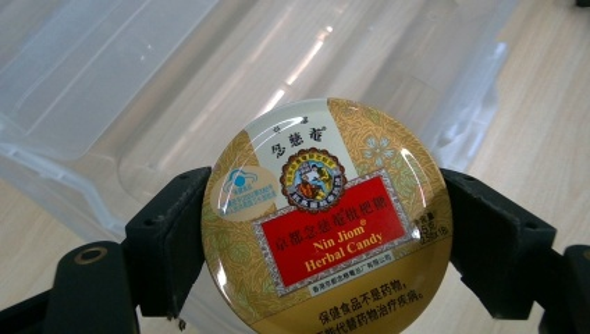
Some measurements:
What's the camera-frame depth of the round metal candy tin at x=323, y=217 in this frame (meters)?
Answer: Approximately 0.078 meters.
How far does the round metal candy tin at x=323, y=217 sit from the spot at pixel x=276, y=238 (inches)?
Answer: Approximately 0.5 inches.
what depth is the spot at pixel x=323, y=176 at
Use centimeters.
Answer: Approximately 7.9 centimeters.
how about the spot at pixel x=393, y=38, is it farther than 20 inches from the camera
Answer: No.
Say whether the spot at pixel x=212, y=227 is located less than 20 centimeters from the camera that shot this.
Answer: Yes.
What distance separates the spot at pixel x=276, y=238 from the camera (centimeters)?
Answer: Approximately 7.7 centimeters.
